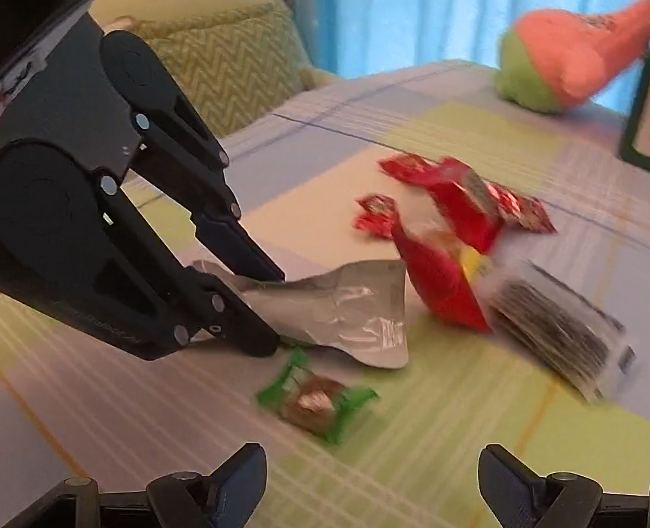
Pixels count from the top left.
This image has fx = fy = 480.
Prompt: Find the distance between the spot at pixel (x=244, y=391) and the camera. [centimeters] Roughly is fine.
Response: Approximately 21 cm

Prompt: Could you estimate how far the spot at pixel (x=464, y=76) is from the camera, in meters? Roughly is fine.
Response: Approximately 0.66 m

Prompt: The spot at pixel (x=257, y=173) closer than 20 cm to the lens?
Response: No

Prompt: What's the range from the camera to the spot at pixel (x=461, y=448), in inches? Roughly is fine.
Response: Approximately 7 in

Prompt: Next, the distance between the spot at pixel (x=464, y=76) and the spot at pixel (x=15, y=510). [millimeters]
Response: Approximately 708 mm

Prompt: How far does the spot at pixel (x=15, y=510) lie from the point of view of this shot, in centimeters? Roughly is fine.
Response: Approximately 16 cm

